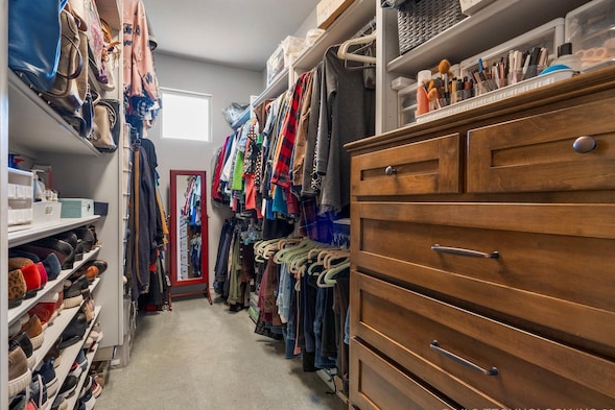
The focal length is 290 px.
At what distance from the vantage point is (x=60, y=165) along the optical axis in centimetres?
162

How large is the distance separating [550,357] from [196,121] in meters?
3.63

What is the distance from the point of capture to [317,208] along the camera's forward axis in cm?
170

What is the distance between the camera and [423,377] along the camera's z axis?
75 cm

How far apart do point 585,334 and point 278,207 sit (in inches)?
55.6

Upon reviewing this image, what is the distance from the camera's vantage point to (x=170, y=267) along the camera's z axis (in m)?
3.14

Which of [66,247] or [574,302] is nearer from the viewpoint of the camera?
[574,302]

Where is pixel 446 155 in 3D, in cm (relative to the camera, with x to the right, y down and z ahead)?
(33, -12, 70)

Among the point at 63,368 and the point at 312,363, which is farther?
the point at 312,363

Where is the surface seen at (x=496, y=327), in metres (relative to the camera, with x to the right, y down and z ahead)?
(0.38, 0.25, 0.60)

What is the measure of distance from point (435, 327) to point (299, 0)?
2557 mm

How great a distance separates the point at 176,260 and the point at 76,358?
1.95 meters

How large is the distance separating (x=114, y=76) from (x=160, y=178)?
1752mm

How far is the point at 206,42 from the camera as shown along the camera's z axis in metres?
2.90

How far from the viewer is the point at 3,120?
56cm

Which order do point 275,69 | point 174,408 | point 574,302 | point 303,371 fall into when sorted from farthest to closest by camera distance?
point 275,69 > point 303,371 > point 174,408 > point 574,302

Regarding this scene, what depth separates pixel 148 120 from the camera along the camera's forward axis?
2364 millimetres

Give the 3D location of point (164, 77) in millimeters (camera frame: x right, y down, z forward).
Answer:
(-1590, -1415, 3167)

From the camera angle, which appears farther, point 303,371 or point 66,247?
point 303,371

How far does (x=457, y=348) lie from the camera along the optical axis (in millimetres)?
683

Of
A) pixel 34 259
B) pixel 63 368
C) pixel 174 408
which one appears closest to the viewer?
pixel 34 259

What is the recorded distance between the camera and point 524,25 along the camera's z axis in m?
0.97

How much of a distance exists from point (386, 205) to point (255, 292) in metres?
2.26
